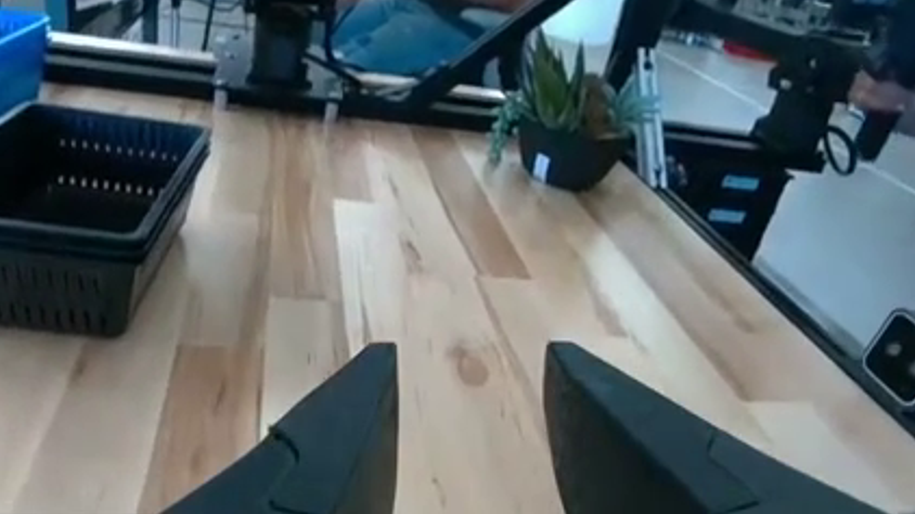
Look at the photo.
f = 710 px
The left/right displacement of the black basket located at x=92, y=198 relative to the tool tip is 229 mm to the left.
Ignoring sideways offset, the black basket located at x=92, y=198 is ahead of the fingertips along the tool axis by 355 mm.
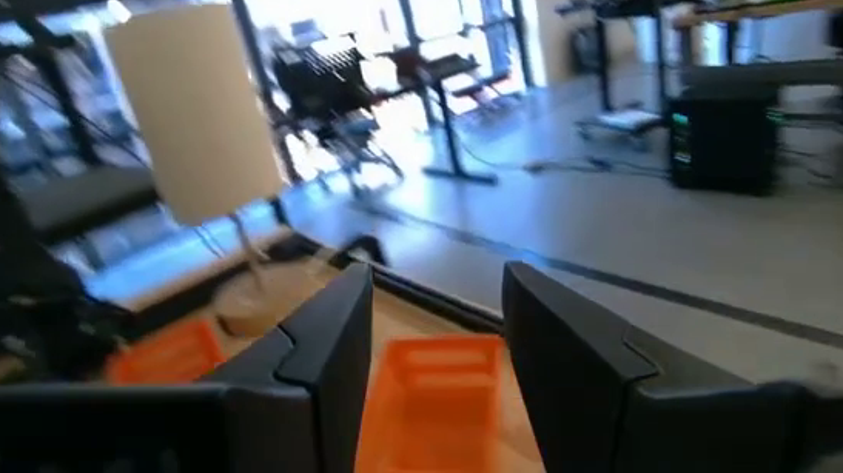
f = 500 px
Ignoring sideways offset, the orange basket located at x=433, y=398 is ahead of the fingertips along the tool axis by 289 mm.
